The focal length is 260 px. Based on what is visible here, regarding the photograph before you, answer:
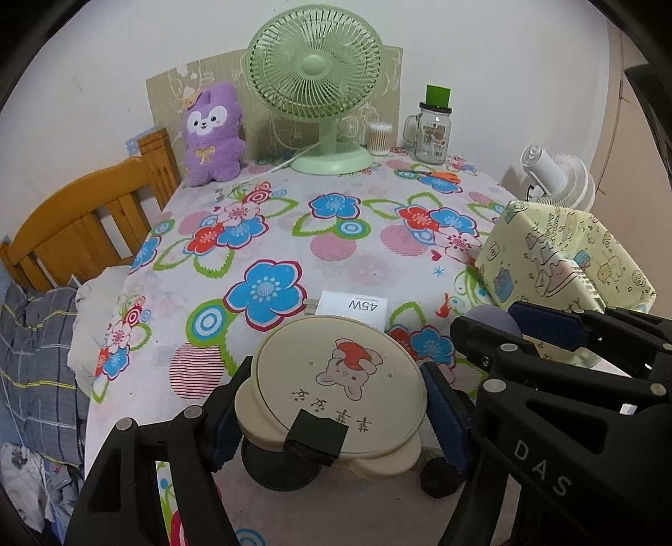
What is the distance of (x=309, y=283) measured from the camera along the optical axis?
258 mm

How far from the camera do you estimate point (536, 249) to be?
6.39 inches

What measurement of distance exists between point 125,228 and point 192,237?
1.408 ft

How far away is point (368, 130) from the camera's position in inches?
19.49

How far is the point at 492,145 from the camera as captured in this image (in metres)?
0.612

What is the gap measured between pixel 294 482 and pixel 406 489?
0.075 m

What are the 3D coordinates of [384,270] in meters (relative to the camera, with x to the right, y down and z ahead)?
(0.049, -0.025, 0.270)

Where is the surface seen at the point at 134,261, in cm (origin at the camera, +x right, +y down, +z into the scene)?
(-30.6, -4.7, 29.6)

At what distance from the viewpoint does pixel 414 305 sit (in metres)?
0.239

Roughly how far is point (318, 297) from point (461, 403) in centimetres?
18.3

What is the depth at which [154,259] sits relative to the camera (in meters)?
0.297

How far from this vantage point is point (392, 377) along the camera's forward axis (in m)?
0.102

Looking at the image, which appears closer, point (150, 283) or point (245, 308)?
point (245, 308)

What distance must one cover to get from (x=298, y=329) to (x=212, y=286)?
192 mm

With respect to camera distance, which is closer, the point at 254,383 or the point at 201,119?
the point at 254,383

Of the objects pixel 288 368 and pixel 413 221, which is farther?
pixel 413 221

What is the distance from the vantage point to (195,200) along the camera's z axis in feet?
1.335
